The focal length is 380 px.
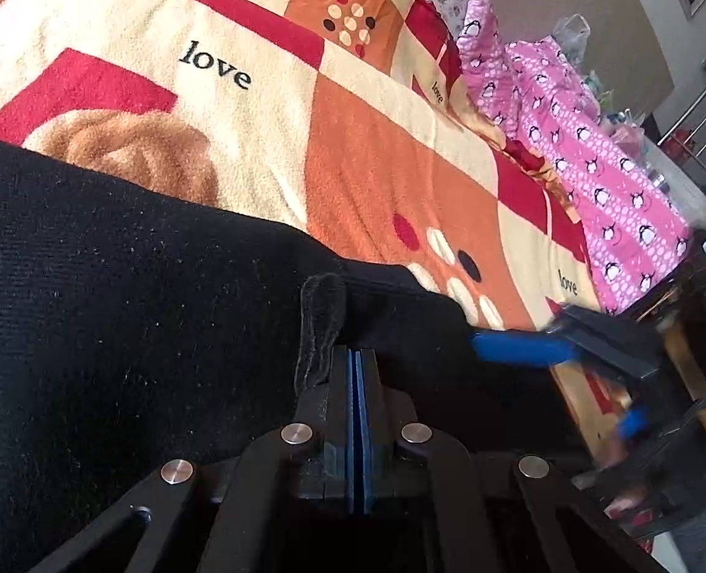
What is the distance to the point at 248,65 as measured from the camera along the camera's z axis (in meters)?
0.234

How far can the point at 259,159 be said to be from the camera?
20.8cm

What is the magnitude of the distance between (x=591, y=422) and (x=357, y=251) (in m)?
0.279

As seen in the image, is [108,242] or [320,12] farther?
[320,12]

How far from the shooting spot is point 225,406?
93 millimetres

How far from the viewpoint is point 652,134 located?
1632mm

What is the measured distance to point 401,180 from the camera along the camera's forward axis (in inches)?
11.73

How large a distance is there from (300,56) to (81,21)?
178 mm

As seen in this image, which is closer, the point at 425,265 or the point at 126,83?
the point at 126,83

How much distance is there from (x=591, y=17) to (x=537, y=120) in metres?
0.750

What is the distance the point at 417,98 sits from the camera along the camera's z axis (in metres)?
0.357

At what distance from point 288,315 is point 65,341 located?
6.9cm

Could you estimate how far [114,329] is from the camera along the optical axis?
0.266ft

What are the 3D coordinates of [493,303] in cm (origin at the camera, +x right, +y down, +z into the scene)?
(11.5, 1.4, 29.7)

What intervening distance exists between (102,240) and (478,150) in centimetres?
40.6

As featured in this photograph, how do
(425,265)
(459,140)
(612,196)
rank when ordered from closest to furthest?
(425,265) → (459,140) → (612,196)

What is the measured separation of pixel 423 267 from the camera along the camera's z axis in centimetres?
25.5

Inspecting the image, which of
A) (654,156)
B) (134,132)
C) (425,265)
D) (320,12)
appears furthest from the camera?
(654,156)

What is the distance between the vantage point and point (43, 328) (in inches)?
2.80

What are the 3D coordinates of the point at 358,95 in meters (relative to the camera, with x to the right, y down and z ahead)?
(0.006, -0.164, 0.299)

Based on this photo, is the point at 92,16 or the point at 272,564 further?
the point at 92,16

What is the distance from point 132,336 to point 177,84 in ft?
0.606

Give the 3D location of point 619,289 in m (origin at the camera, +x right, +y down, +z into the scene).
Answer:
(0.713, 0.017, 0.834)
